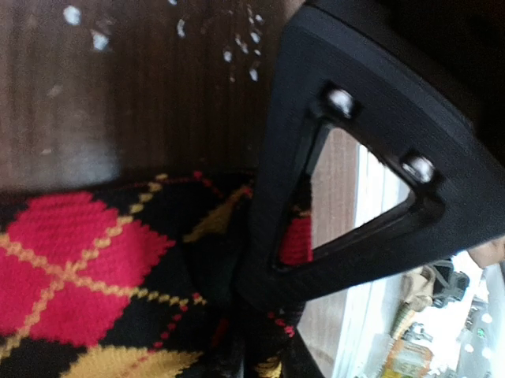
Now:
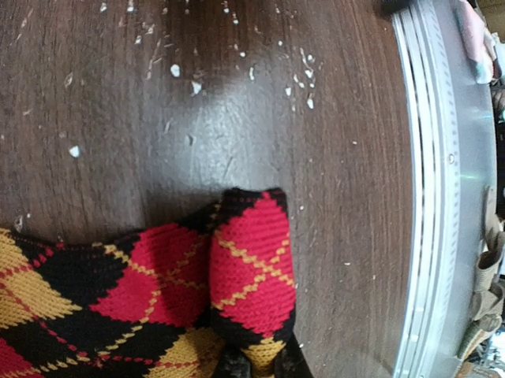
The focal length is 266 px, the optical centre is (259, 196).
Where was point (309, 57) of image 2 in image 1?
[258, 17]
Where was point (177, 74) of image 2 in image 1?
[73, 21]
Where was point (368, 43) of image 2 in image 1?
hidden
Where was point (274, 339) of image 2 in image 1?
moved
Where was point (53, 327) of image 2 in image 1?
on the gripper
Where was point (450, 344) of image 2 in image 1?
[384, 326]
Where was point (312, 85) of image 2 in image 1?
[257, 52]
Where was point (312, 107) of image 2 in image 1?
[255, 79]
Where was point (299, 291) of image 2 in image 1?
hidden
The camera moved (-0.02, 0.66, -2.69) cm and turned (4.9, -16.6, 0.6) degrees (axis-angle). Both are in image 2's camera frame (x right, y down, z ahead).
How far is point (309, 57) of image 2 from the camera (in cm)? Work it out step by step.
Same point in image 1: (258, 17)
Lens distortion: too large to triangulate
Depth by eye ≈ 11.2 cm
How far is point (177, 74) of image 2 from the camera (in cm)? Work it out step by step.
Same point in image 1: (73, 21)
Lens distortion: too large to triangulate
Depth by eye ≈ 8.0 cm
